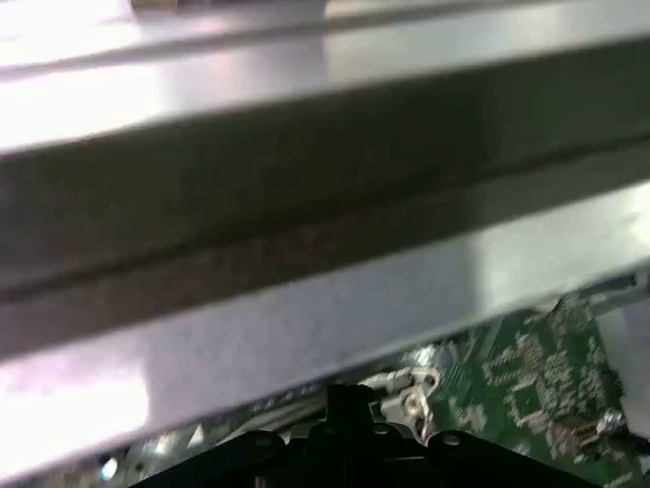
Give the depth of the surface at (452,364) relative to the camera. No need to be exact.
19 cm

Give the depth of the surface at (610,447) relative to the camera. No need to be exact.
20 cm

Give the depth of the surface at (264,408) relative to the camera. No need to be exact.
17 cm

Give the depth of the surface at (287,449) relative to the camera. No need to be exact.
10 cm

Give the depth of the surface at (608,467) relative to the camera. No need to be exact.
20 cm

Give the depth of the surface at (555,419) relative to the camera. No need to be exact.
19 cm

